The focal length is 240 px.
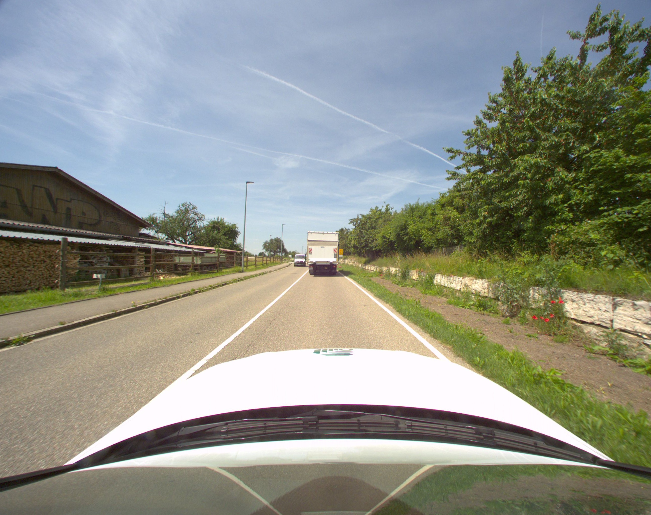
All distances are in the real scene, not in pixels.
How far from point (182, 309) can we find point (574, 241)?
11.2 metres

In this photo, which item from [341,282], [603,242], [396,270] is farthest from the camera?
[396,270]

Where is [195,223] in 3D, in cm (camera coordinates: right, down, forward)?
(-1953, -458, 3526)

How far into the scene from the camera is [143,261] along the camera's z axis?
16178 mm

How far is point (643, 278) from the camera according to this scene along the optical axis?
475cm

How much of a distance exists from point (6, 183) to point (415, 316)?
22.0 m

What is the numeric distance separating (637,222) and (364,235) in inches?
896

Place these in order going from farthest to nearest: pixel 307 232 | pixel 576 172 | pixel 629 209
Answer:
pixel 307 232
pixel 576 172
pixel 629 209

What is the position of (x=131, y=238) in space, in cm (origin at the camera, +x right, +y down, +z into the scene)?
(-1563, -138, 1917)

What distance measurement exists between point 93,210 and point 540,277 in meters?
26.5

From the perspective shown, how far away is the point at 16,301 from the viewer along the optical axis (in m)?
6.59

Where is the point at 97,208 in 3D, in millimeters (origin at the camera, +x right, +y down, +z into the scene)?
(-18083, -3677, 18905)

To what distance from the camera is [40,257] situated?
33.4 feet

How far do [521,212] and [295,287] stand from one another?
976cm

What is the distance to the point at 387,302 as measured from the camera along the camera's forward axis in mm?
8174

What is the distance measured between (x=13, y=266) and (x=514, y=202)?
1821 cm

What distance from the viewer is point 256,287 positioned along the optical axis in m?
12.8

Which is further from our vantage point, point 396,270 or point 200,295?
point 396,270

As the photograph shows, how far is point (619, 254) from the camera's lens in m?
5.61

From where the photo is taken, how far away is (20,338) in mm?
4382

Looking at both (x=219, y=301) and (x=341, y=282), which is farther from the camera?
(x=341, y=282)

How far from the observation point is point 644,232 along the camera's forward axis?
20.0 ft
